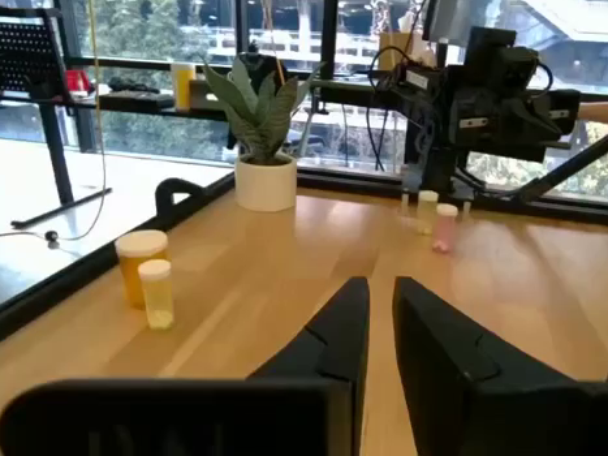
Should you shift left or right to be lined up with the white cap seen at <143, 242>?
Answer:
Left
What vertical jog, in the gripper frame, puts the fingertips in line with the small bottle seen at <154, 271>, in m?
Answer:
0.11 m down
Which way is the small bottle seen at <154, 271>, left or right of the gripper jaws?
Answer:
Left
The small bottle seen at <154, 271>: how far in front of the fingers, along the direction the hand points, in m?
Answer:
0.23 m
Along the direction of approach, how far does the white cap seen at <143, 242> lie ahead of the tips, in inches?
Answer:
11 in
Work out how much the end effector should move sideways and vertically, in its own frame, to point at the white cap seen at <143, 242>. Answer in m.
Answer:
0.20 m left and 0.10 m down
